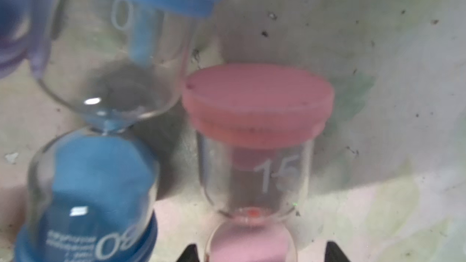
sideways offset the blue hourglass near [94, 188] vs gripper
Left by 5.2 cm.

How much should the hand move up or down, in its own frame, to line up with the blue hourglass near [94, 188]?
Up by 3.1 cm.

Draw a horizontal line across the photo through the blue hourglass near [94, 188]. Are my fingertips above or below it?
Below.

